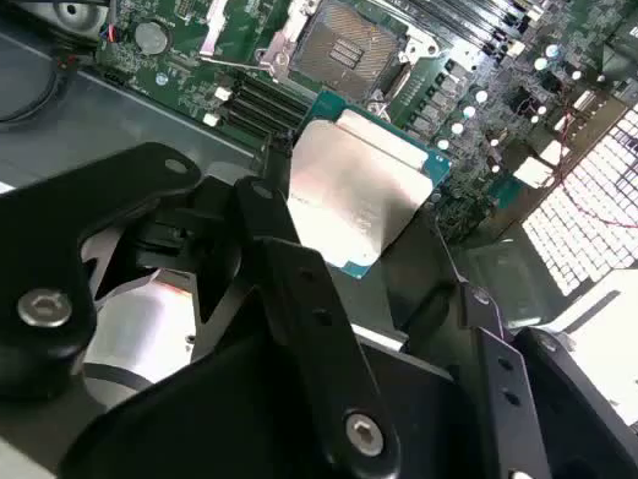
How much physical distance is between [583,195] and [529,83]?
82 mm

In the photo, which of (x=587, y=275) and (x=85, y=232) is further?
(x=587, y=275)

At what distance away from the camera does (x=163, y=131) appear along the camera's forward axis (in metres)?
0.310

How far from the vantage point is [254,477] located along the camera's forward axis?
61mm

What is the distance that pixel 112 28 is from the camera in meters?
0.286

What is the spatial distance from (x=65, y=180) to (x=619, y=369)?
0.596m

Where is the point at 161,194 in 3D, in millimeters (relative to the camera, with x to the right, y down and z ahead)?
(-32, -9, 96)

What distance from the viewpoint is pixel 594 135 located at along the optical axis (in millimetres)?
313

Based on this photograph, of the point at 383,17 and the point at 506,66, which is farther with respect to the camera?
the point at 506,66

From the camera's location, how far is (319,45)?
304 mm

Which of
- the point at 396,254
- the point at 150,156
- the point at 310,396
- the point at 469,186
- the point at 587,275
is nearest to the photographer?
the point at 310,396

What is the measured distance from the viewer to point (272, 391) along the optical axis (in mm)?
73

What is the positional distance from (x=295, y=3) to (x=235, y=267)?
238mm

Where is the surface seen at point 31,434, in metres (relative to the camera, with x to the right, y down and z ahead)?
(-0.036, 0.025, 0.061)

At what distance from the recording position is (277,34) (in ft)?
0.971

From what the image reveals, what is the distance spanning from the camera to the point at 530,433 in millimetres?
81
